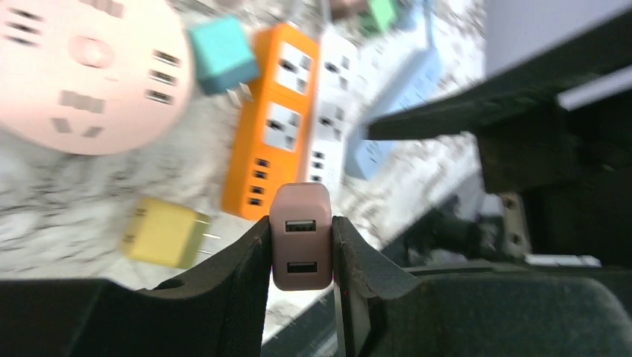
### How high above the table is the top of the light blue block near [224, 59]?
27 millimeters.

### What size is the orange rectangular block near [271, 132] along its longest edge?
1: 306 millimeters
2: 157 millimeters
2

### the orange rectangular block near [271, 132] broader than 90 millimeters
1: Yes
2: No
2

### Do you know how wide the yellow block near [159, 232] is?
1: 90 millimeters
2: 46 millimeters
2

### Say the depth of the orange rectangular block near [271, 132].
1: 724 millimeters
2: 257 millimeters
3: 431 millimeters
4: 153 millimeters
2

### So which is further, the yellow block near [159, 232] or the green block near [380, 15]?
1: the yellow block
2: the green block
2

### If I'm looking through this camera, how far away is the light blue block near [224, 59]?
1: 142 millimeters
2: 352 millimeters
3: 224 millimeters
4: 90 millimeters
3

